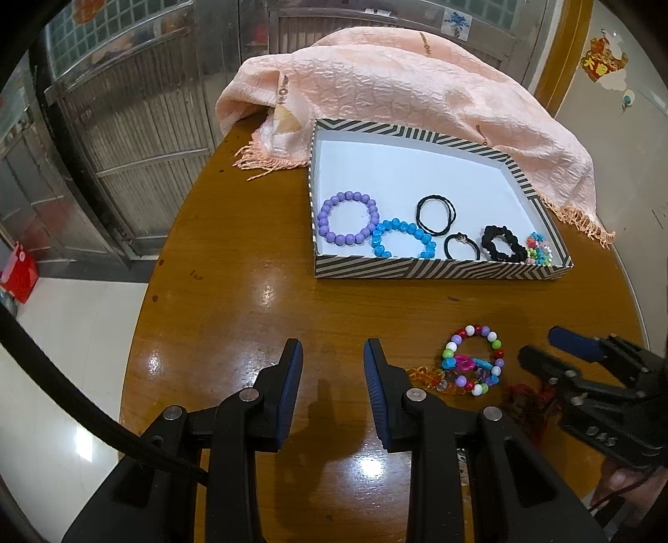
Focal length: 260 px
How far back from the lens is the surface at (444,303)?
~0.224 m
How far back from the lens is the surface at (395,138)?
~0.324 m
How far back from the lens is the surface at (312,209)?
~0.213 m
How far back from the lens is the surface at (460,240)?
~0.259 m
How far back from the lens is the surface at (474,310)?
~0.223 m
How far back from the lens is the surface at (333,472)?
~0.148 m
